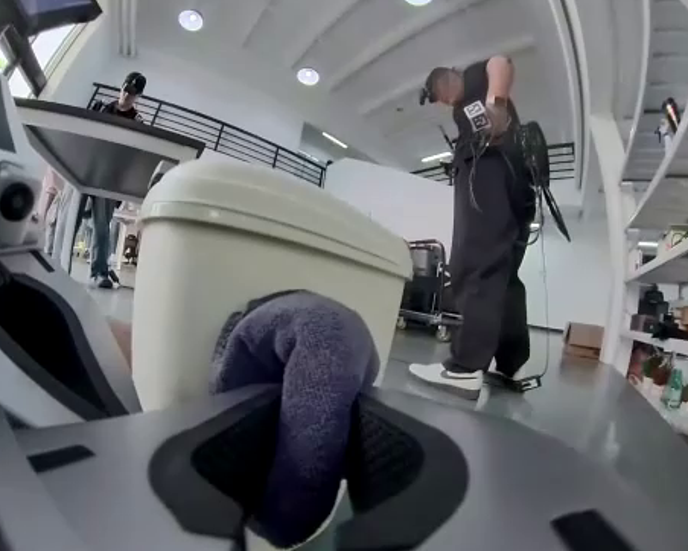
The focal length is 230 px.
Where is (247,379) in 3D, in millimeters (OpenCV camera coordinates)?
(-44, 50, 97)

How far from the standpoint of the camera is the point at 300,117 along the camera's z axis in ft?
19.06

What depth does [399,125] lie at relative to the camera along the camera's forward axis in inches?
265.48

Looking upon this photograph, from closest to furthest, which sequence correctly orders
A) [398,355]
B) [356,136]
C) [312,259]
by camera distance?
[312,259] → [398,355] → [356,136]

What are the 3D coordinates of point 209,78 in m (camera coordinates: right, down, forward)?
(-3.204, -5.025, 4.022)

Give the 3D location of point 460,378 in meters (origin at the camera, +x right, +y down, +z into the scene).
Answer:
(0.495, 0.426, 0.889)

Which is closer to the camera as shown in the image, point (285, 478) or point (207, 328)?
point (285, 478)

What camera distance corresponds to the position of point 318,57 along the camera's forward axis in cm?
441.7

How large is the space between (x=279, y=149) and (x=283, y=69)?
97.12 inches

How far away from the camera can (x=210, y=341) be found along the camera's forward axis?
0.373 feet

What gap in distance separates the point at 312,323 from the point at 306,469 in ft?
0.20

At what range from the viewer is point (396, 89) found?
5.29 metres

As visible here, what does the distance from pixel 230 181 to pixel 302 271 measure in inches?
2.58

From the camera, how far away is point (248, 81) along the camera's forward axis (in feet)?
15.17

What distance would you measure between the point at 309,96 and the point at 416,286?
660.1 cm

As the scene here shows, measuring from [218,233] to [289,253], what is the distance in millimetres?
42

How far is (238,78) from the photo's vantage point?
4.45 meters

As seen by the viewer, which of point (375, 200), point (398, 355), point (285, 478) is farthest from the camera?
point (375, 200)

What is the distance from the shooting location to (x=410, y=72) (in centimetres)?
461.7

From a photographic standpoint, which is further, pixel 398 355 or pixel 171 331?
pixel 398 355

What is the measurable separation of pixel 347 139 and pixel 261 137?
112.97 inches

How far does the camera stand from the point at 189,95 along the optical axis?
3837 mm

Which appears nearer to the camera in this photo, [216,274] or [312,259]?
[216,274]
